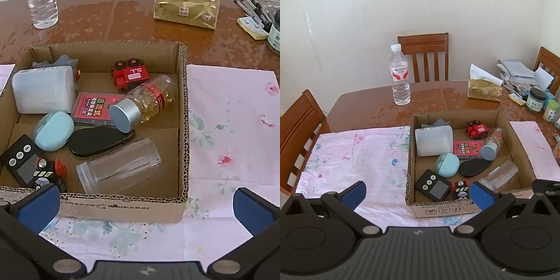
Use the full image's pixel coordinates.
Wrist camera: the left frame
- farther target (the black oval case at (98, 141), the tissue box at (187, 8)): tissue box
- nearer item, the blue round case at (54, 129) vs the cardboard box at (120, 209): cardboard box
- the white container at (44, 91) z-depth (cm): 34.7
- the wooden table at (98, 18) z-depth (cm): 55.4
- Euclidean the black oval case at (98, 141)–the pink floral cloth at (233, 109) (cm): 20.8
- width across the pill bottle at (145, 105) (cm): 4.2
